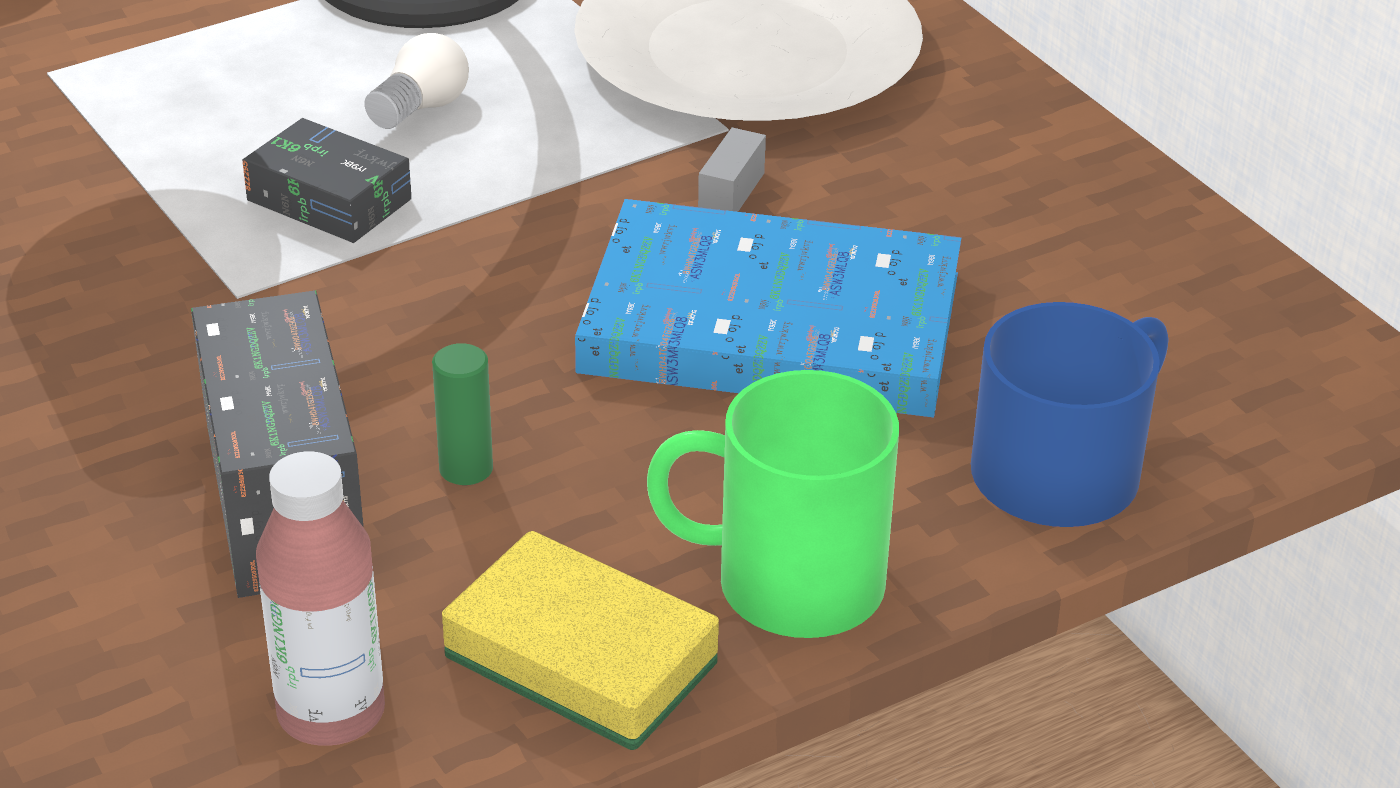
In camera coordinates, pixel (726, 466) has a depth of 44.5 inches.
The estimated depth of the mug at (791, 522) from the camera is 43.8 inches.
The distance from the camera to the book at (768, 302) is 52.1 inches.
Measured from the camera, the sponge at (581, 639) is 43.7 inches away.
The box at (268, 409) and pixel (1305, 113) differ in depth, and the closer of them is the box at (268, 409).
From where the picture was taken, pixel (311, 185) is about 54.8 inches away.
